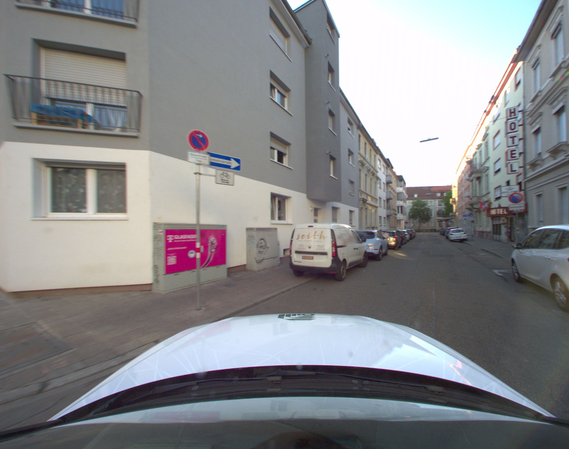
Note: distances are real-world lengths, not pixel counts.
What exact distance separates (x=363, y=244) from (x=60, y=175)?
380 inches

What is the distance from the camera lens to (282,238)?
1045 centimetres

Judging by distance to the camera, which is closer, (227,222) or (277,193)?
(227,222)

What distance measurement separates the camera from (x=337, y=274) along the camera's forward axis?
21.9 ft

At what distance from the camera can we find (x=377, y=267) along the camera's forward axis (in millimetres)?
8725

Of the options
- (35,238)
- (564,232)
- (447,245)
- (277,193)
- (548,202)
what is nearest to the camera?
(564,232)

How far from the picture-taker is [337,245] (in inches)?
261

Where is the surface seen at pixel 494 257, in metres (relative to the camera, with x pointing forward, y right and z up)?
(11.67, 11.35, -1.75)

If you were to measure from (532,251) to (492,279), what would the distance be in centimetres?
170

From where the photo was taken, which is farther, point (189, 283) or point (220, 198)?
point (220, 198)

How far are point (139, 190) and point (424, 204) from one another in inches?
3370

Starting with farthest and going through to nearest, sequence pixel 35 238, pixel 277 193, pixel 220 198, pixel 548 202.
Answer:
pixel 548 202
pixel 277 193
pixel 220 198
pixel 35 238

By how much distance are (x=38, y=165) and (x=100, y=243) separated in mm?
2149

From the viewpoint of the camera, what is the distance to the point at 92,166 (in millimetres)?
5736

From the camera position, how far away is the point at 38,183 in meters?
5.33

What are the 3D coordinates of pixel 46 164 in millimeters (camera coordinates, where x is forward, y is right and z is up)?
(5515, -5546, 1389)

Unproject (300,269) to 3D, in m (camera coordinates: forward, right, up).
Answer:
(6.93, 0.51, -1.38)

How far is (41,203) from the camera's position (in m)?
5.38

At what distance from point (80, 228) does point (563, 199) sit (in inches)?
808

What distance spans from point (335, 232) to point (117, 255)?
5.63 meters

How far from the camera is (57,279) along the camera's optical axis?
17.2 ft

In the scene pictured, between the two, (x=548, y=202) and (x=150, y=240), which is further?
(x=548, y=202)

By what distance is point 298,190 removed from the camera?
11.9m
